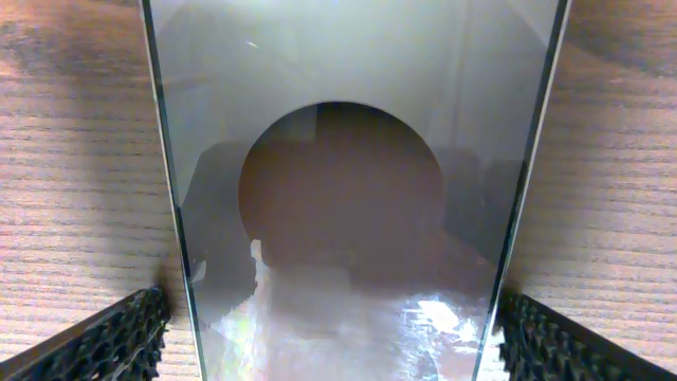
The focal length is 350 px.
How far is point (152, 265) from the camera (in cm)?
9.4
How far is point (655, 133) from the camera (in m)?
0.078
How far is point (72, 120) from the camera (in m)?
0.080
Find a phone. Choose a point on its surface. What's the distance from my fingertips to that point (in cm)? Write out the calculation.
Where the fingertips would meet: at (337, 312), depth ≈ 9.5 cm
Phone: at (351, 109), depth ≈ 7.4 cm
Forward = object depth - fingertip depth = 7.4 - 9.5 = -2.1 cm
Right of the fingertips ≈ 0.3 cm
Down from the fingertips ≈ -5.1 cm
Straight-line distance = √(forward² + right² + down²) = √((-2.1)² + 0.3² + (-5.1)²) = 5.5 cm
